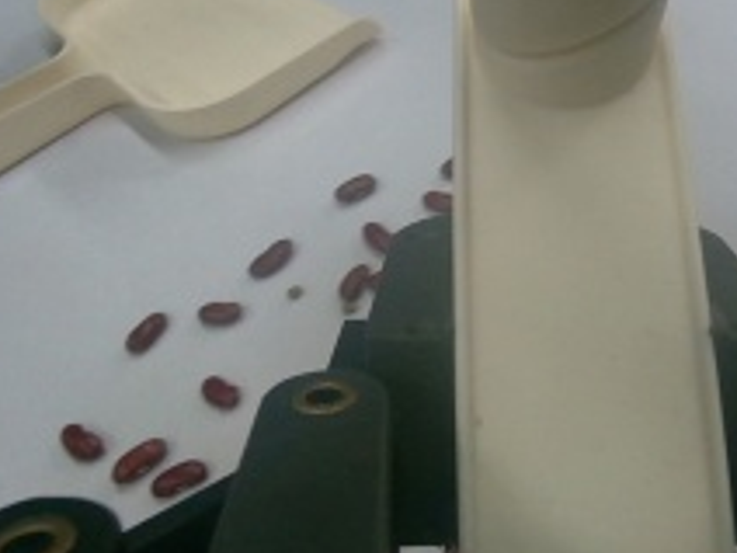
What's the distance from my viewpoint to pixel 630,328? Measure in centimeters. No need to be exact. Looks like 8 cm.
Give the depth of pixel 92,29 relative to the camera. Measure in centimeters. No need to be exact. Around 42 cm.
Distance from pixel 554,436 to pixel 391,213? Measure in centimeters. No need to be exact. I'd say 21 cm.
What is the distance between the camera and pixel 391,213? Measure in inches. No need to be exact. About 11 in from the camera.
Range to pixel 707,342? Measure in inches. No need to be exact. The depth is 3 in.
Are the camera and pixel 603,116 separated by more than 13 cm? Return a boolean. False
